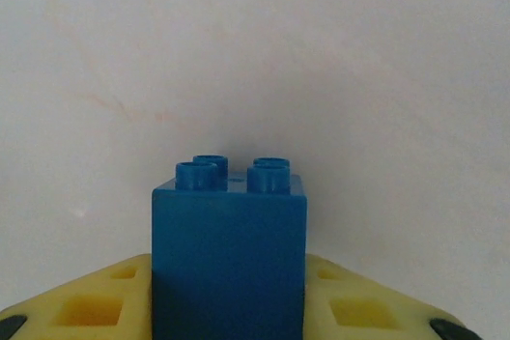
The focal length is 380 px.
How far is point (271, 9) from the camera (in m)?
0.11
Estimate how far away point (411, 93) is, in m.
0.10
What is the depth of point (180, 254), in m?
0.08
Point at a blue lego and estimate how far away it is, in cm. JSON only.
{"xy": [229, 231], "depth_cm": 7.5}
